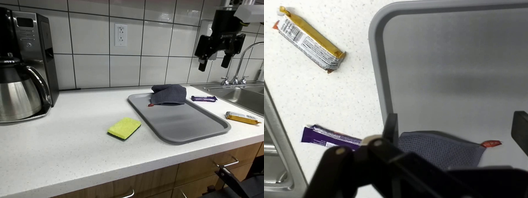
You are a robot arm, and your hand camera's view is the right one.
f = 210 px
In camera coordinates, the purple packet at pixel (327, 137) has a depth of 462 mm.
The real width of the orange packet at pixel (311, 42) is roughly 43 mm.
